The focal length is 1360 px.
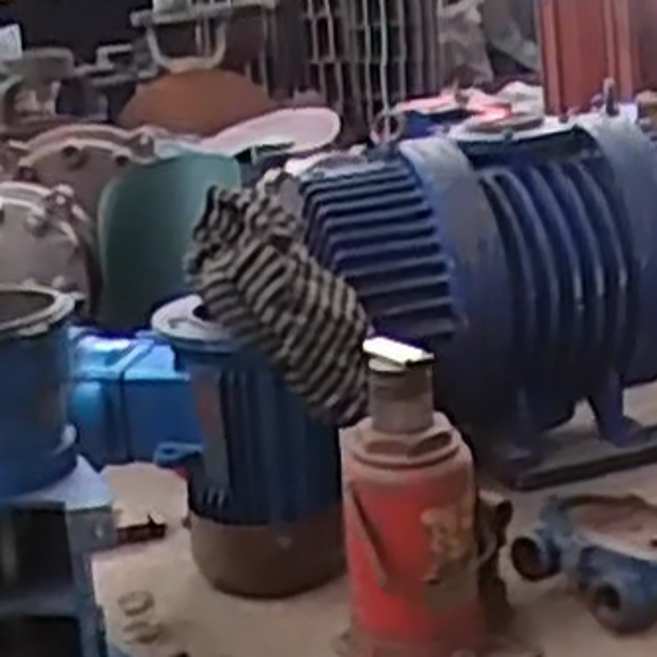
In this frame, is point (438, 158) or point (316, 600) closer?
point (316, 600)

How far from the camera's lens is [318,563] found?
150.9cm

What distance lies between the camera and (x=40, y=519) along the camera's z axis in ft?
3.992

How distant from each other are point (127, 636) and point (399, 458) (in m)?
0.389

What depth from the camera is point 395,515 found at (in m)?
1.292

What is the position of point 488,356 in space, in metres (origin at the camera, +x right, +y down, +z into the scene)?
(0.200, 0.034, 1.711)

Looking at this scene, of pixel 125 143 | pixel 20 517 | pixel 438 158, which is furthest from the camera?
pixel 125 143

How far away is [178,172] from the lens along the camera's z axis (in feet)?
7.429

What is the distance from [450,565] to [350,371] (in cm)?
24.6

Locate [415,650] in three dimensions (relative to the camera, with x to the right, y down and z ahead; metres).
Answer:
(0.084, 0.314, 1.338)

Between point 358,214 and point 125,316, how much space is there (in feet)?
1.973

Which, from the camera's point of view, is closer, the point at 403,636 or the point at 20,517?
the point at 20,517

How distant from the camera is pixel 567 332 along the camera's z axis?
5.649 feet

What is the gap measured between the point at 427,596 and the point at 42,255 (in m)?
1.042

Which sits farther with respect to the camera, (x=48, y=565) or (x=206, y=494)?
(x=206, y=494)

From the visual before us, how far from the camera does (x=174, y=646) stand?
144.3cm

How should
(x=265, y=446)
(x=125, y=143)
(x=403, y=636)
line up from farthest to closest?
(x=125, y=143) → (x=265, y=446) → (x=403, y=636)

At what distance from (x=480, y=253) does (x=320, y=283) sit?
10.37 inches

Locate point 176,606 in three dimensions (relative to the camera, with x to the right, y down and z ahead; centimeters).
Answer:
(-17.0, 31.1, 152.2)

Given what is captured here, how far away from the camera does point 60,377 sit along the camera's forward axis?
123.1 cm

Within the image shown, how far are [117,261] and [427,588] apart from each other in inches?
39.56

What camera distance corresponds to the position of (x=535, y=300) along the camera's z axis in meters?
1.698

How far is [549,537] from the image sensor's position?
144.5cm
